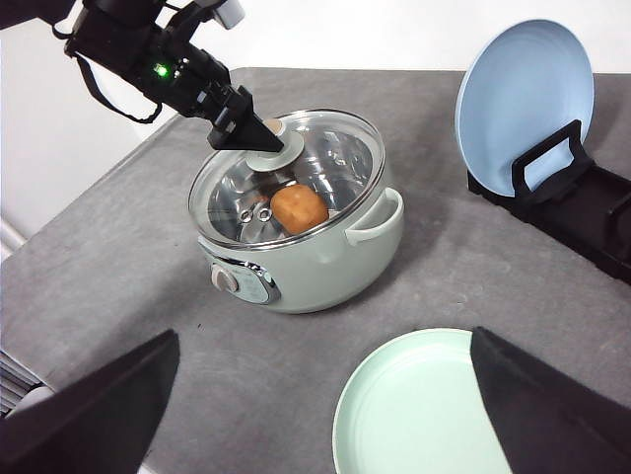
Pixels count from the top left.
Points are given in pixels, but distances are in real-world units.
As the crow flies, the point at <271, 33> to the point at <454, 184> is twenty-four inches.
The distance of the point at <275, 213> from the point at <291, 374> is about eight inches.
Of the point at <454, 184> and the point at <511, 448>, the more distant from the viewpoint is the point at <454, 184>.
The estimated depth of the point at <275, 213> from the camera is twenty-two inches.
